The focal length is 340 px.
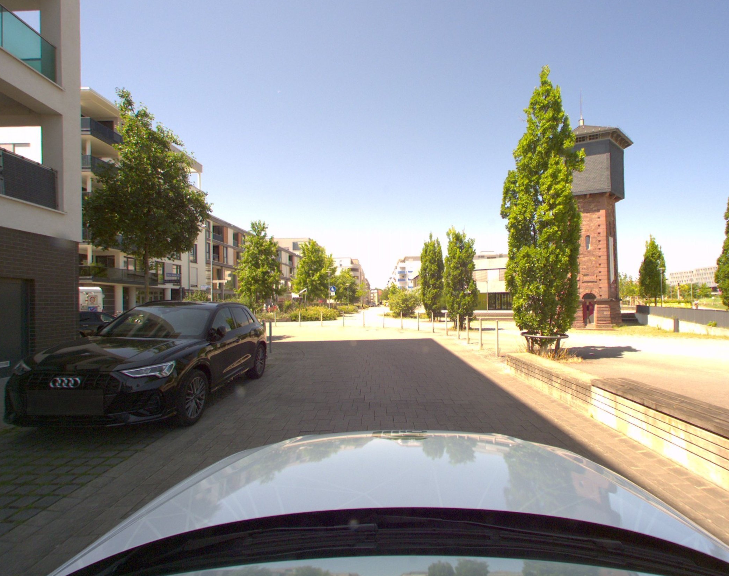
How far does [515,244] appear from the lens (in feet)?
29.3

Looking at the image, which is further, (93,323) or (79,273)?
(79,273)

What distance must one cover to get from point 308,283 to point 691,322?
113 ft

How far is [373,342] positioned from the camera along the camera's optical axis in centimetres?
1314

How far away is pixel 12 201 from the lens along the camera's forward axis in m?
7.60

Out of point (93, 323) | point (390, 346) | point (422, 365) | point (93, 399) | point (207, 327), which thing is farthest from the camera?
point (390, 346)

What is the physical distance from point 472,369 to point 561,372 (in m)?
2.49

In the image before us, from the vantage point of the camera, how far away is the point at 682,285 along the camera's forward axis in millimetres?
44567

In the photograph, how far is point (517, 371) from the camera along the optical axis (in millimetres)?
6614

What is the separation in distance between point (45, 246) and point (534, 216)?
1159cm

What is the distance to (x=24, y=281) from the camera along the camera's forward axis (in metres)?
7.88

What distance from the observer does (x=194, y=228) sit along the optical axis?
48.8 ft

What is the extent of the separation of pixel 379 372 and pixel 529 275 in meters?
5.04

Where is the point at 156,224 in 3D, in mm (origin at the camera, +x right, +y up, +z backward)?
(-7962, 2393, -14050)

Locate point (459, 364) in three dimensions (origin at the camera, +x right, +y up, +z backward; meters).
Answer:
(2.37, -1.86, -8.09)

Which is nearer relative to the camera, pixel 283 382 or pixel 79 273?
pixel 283 382

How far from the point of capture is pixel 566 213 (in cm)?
861

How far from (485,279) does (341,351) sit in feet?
156

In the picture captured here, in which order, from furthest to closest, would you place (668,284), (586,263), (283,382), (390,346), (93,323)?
(668,284) → (586,263) → (390,346) → (283,382) → (93,323)

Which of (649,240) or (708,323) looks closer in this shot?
(708,323)

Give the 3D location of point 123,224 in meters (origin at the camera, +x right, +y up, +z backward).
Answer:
(-8.96, 2.34, -13.74)

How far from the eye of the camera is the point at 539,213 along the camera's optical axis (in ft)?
26.6

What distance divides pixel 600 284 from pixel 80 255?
3461 centimetres
